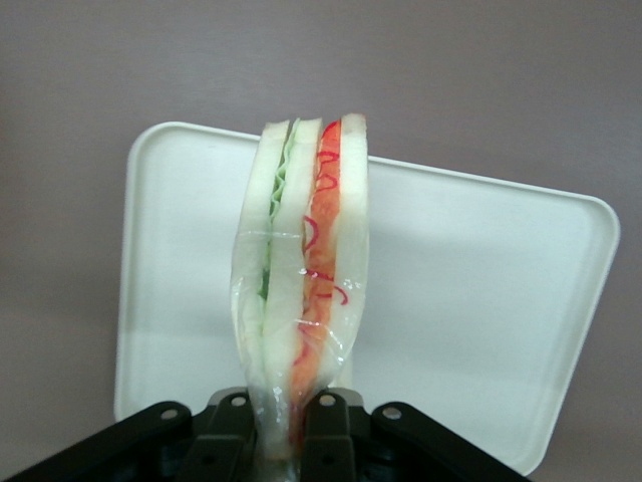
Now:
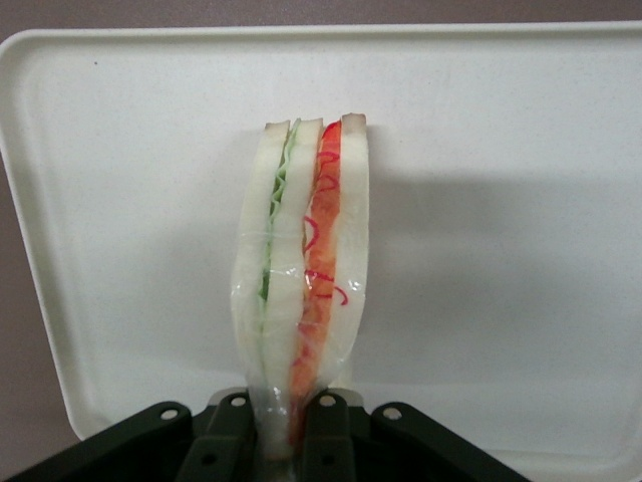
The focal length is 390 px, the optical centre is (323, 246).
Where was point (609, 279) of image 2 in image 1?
[526, 335]
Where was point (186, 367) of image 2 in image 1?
[225, 371]
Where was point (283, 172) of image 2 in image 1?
moved
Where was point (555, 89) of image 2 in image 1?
[507, 215]
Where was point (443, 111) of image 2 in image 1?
[441, 217]
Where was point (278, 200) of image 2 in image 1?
moved
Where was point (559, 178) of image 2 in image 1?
[503, 268]
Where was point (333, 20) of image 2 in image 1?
[383, 150]
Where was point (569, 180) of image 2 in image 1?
[509, 270]
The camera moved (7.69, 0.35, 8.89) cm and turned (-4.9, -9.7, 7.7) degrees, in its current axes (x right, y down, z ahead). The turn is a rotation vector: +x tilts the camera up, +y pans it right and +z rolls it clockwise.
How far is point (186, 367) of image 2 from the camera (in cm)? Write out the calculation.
Same point in image 1: (225, 371)
Lens distortion: small
Without the rotation = (225, 371) rotated by (4.9, 9.7, -7.7) degrees = (309, 340)
Shift in x = 309 - 186 = 123 px
Pixels from centre = 309 - 323 = -14 px
Depth = (focal length × move right - pixels from centre × move ahead) / shift = (390 × 7.69 - (-14) × 8.89) / 123 = (2999.1 - (-124.46)) / 123 = 3123.56 / 123 = 25.4 cm
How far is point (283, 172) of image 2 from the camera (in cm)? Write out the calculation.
Same point in image 1: it moved, so can't triangulate
Estimated depth ≈ 15.2 cm
